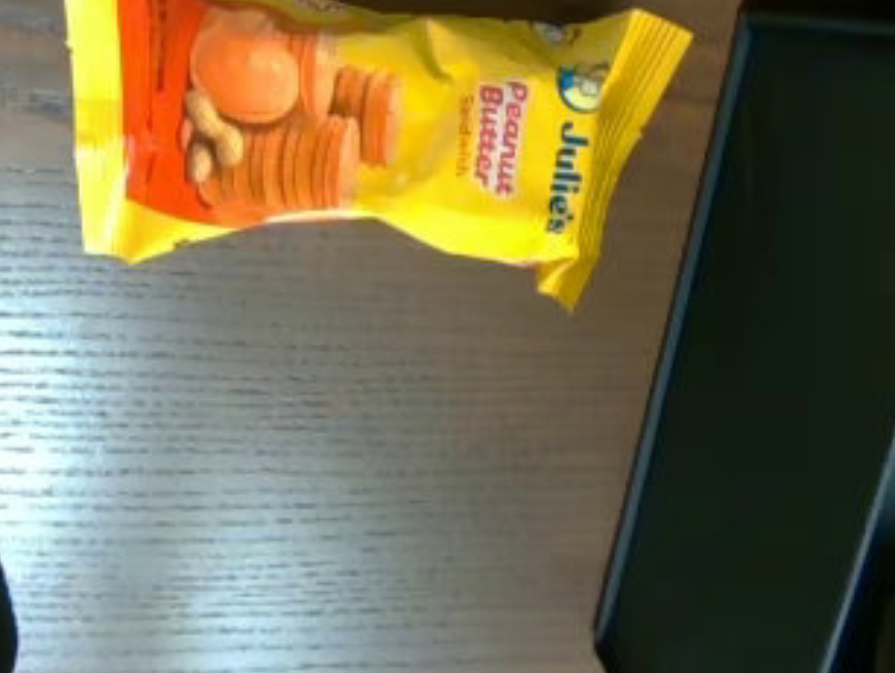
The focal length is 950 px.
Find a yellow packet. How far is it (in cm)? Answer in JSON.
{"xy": [279, 103], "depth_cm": 17.9}
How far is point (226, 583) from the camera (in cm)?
24.4
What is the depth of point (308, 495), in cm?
24.1
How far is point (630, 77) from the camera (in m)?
0.200
